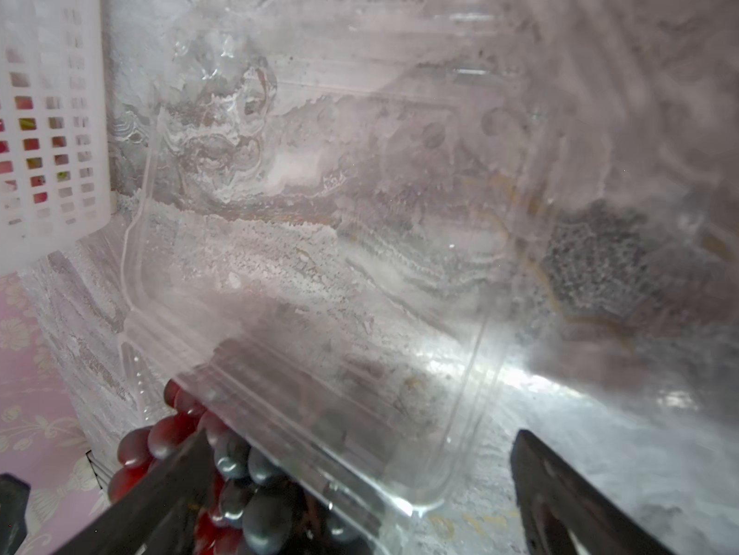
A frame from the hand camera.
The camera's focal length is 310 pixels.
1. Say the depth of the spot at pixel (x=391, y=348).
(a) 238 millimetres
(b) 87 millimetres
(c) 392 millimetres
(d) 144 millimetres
(d)
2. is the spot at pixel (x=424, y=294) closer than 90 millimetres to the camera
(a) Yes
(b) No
(b)
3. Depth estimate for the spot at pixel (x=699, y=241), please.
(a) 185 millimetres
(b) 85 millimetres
(b)
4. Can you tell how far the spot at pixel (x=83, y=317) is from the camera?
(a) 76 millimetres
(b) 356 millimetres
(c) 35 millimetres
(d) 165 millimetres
(b)
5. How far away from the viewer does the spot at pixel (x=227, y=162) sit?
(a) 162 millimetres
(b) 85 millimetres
(a)
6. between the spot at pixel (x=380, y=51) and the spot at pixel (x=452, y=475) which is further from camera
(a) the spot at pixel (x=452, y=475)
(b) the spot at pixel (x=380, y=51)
(a)
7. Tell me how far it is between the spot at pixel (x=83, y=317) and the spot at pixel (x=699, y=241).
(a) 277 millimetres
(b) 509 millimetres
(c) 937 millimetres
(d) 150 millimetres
(b)
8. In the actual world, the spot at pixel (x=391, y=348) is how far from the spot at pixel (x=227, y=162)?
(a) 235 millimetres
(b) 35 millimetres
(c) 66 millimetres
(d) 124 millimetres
(d)
